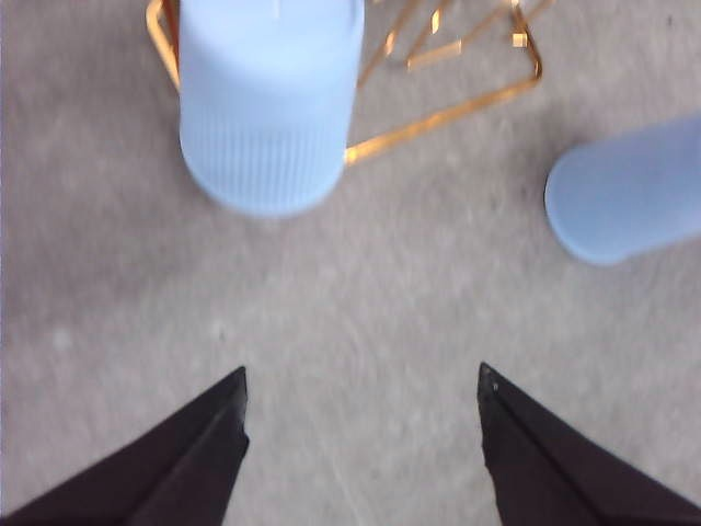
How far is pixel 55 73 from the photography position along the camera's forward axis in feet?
0.91

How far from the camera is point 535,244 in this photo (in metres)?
0.34

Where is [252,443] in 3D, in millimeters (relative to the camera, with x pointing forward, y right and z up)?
(281, -63, -102)

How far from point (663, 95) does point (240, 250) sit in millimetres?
334

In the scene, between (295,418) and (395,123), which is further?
(395,123)

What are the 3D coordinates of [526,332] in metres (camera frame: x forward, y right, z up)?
(0.330, 0.107, -0.046)

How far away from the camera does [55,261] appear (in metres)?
0.27

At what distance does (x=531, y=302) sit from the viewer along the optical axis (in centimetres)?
33.3

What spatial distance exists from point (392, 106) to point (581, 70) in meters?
0.15

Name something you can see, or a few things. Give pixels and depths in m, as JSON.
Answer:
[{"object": "cup", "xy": [271, 100], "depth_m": 0.176}, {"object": "rack", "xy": [439, 116], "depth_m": 0.331}]

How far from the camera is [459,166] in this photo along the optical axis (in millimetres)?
331

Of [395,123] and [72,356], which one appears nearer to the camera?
[72,356]

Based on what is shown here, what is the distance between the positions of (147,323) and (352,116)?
0.570 ft

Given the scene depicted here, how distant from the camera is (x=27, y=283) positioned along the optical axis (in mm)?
263

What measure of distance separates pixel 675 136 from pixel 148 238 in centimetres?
28.7

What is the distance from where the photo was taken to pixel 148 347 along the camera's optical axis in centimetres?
27.4

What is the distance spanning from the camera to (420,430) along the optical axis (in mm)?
305
